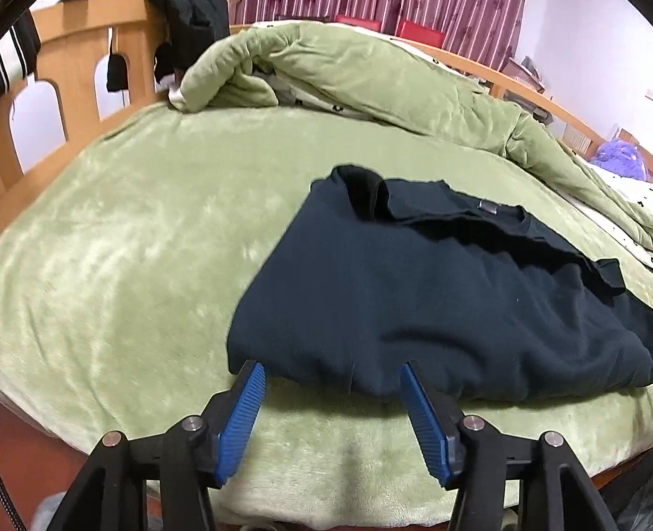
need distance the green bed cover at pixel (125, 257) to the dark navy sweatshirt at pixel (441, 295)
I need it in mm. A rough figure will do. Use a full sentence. As the crow flies, the green bed cover at pixel (125, 257) to the dark navy sweatshirt at pixel (441, 295) is 296 mm.
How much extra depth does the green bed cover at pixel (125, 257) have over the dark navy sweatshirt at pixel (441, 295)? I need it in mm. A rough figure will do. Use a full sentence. Relative to the camera, the green bed cover at pixel (125, 257) is deeper than the dark navy sweatshirt at pixel (441, 295) by 43 mm.
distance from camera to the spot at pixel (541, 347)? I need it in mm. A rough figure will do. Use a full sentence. Judging by eye, the spot at pixel (541, 347) is 170 mm from the camera.
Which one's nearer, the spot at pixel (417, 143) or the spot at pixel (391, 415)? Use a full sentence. Between the spot at pixel (417, 143) and the spot at pixel (391, 415), the one more in the foreground is the spot at pixel (391, 415).
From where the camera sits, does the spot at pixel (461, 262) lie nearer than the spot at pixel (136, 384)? no
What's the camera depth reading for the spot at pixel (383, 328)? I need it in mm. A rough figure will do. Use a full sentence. From the lens, the spot at pixel (383, 328) is about 175 mm away.
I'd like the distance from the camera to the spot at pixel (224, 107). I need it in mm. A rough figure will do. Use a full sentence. Judging by eye, the spot at pixel (224, 107) is 657 mm from the camera.
